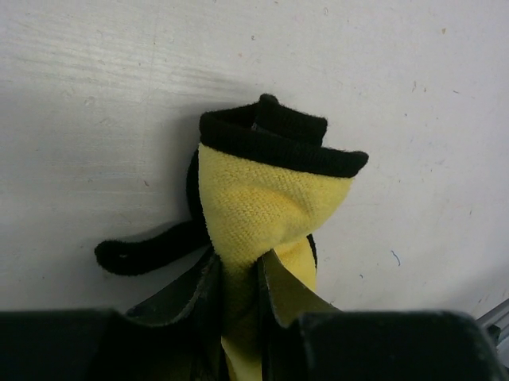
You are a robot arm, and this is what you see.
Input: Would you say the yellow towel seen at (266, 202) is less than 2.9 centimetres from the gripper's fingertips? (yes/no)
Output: No
